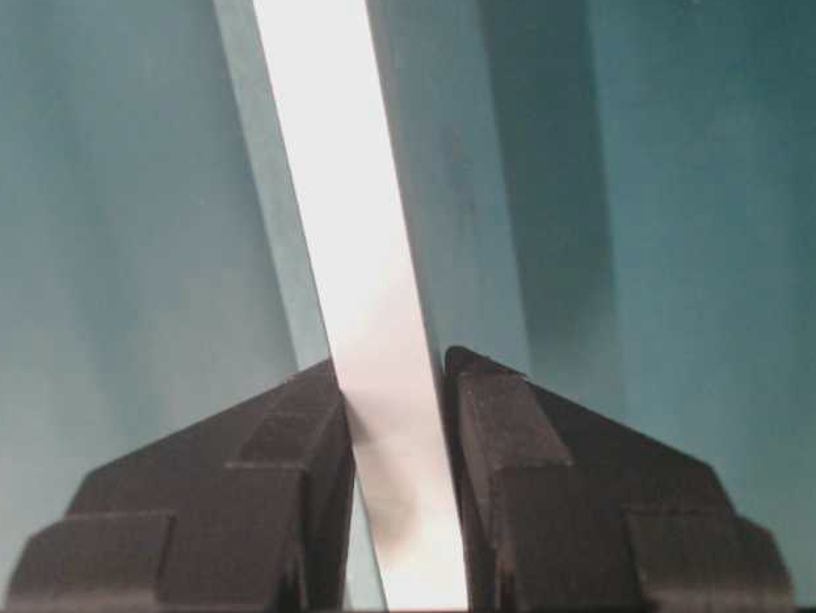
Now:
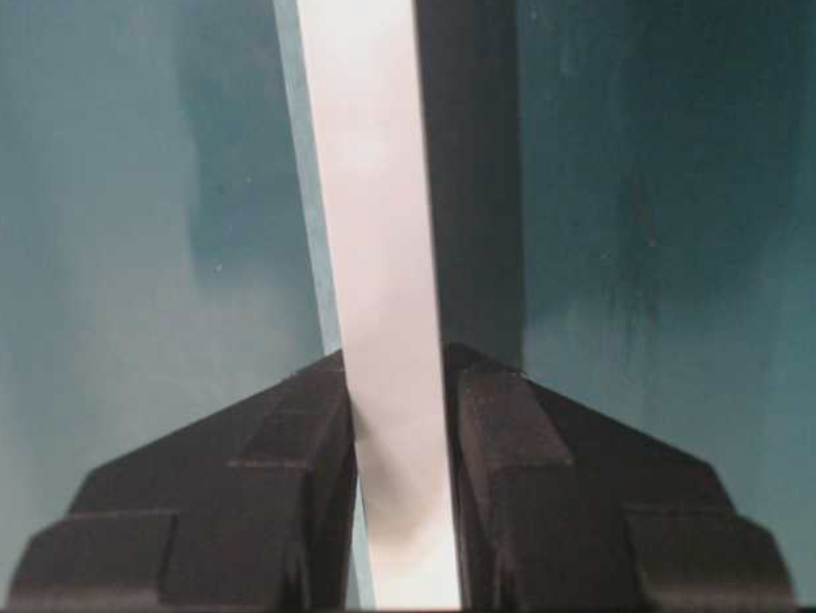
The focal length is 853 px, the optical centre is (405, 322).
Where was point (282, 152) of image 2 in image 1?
[236, 132]
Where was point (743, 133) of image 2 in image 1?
[505, 96]
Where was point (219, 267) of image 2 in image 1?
[204, 207]
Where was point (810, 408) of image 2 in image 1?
[581, 268]
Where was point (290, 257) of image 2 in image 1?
[246, 197]
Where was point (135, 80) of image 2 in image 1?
[147, 96]
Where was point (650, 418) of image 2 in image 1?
[482, 283]
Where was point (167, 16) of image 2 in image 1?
[163, 57]
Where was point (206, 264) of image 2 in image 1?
[196, 206]
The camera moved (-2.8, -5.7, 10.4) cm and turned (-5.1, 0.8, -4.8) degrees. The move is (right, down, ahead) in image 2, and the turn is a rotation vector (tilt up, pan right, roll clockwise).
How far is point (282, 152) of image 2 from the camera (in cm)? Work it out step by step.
Match in image 1: (236, 132)
Lens distortion: small
Without the rotation = (236, 132) rotated by (5.1, -0.8, 4.8) degrees = (239, 35)
Shift in y = 35 - 152 = -117 px
Pixels from centre = 35 - 322 = -287 px
Depth = (focal length * move down - pixels from centre * move ahead) / shift = (853 * (-5.7) - (-287) * 10.4) / (-117) = (-4862.1 - (-2984.8)) / (-117) = -1877.3 / (-117) = 16.0 cm
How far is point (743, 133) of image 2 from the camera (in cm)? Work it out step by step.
Match in image 1: (505, 96)
Lens distortion: small
Without the rotation = (505, 96) rotated by (5.1, -0.8, 4.8) degrees = (518, 22)
Shift in x = 518 - 743 = -225 px
Pixels from centre = 518 - 405 = 113 px
Depth = (focal length * move right - pixels from centre * move ahead) / shift = (853 * (-2.8) - 113 * 10.4) / (-225) = (-2388.4 - 1175.2) / (-225) = -3563.6 / (-225) = 15.8 cm
